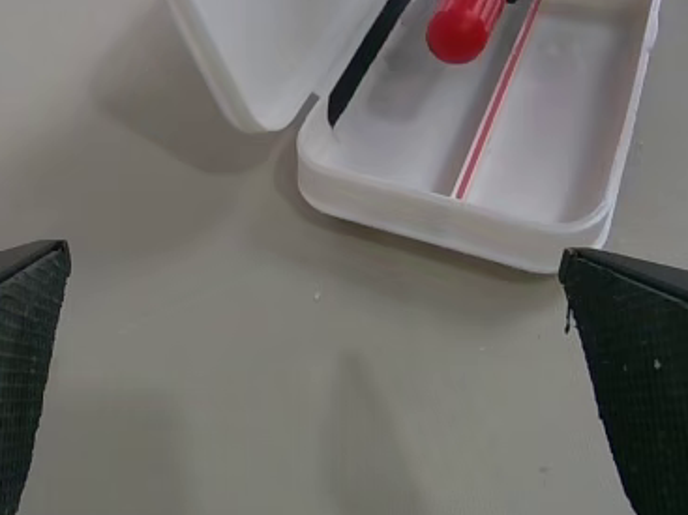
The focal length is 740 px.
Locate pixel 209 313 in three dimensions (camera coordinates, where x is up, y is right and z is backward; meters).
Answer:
(-0.013, -0.031, -0.166)

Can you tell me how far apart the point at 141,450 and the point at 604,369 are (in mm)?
87

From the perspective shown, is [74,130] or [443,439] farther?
[74,130]

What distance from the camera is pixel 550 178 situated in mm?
192

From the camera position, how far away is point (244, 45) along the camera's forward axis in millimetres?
171

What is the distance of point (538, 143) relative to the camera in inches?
7.92

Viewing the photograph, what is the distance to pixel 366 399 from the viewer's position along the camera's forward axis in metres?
0.152

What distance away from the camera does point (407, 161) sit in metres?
0.201

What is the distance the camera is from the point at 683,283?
8.4 cm

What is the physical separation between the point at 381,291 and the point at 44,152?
10.5 centimetres

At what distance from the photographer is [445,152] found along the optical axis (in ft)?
0.666

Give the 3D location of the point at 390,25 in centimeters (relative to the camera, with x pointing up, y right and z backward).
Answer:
(7.5, 1.5, -23.6)

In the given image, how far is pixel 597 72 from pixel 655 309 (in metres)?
0.152

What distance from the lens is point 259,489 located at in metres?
0.137

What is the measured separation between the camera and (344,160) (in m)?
0.201

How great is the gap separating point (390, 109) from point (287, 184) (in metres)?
0.041

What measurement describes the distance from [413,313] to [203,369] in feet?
0.158

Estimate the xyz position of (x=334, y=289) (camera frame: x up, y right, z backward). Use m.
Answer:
(-0.007, -0.003, -0.172)

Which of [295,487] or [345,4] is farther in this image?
[345,4]

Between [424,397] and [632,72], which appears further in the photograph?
[632,72]

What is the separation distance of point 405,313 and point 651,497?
0.286ft
